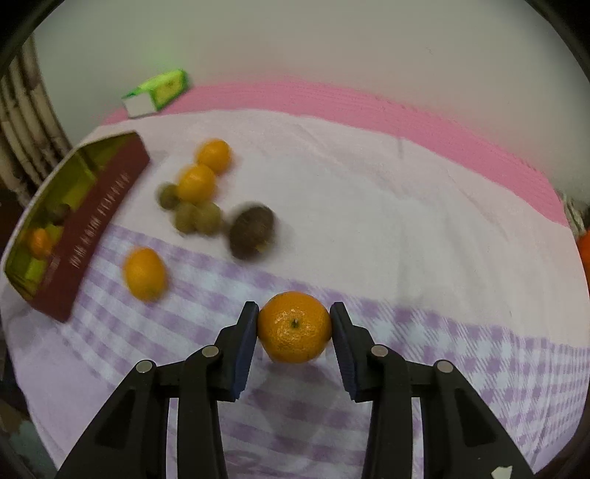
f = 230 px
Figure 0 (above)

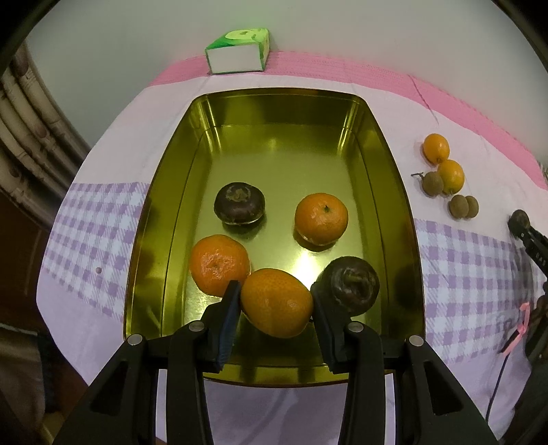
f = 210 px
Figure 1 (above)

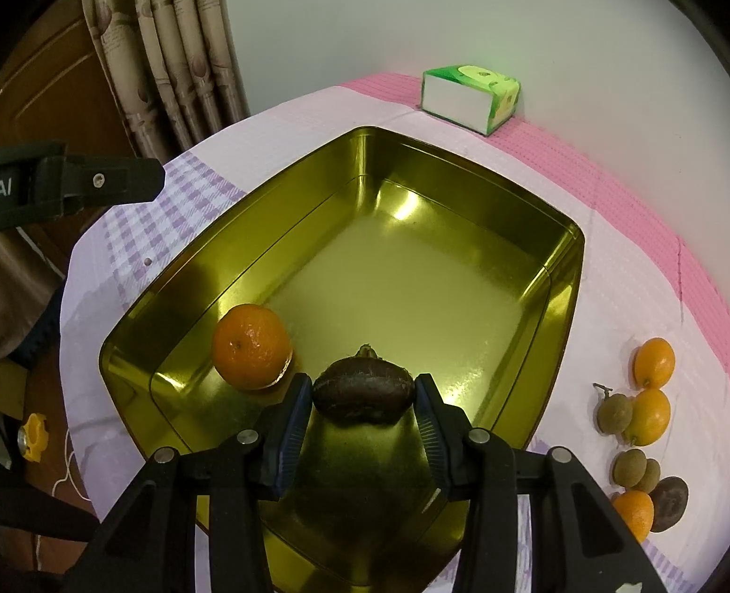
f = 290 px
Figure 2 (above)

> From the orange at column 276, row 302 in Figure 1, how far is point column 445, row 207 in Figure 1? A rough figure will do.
8 inches
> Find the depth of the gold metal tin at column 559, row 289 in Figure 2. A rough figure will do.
6 inches
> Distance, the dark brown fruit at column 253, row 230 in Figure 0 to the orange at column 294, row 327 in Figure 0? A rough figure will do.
3 inches
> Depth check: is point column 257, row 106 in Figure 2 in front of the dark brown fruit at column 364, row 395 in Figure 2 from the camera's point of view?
no
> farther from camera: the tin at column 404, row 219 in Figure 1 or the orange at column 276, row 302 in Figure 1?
the tin
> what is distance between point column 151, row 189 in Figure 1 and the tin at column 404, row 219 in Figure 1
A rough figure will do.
7 inches
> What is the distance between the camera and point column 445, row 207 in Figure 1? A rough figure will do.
7 inches
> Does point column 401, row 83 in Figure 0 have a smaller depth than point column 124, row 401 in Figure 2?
no
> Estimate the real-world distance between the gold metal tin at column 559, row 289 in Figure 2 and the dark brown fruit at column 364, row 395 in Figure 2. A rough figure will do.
5 inches
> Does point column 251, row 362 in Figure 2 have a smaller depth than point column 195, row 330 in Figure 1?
no
